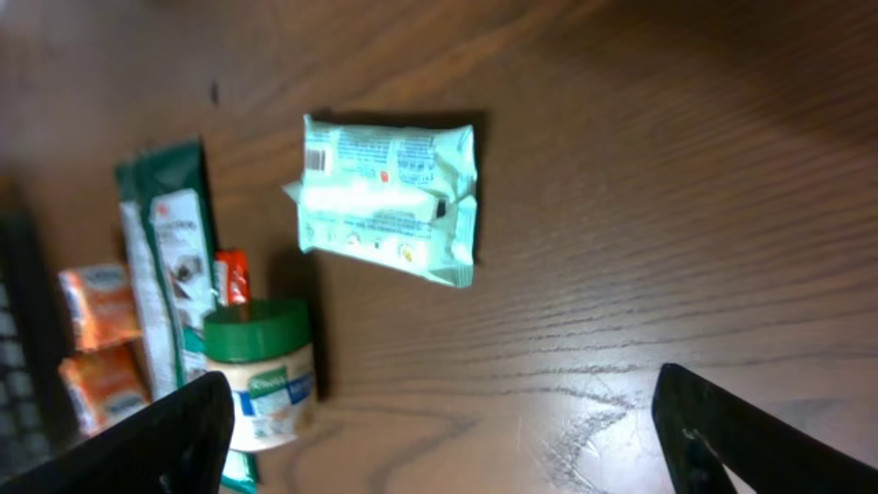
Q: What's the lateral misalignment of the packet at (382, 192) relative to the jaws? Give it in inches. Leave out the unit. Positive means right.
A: -1.2
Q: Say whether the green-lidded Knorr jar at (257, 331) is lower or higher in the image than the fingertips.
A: higher
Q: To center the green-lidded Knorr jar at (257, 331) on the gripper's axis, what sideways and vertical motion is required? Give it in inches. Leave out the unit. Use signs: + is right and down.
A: [-4.2, 3.4]
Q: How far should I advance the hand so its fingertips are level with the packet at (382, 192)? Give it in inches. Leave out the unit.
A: 6.2
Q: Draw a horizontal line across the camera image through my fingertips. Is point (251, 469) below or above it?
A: below
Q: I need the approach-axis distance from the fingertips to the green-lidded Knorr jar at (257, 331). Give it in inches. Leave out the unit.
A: 5.8
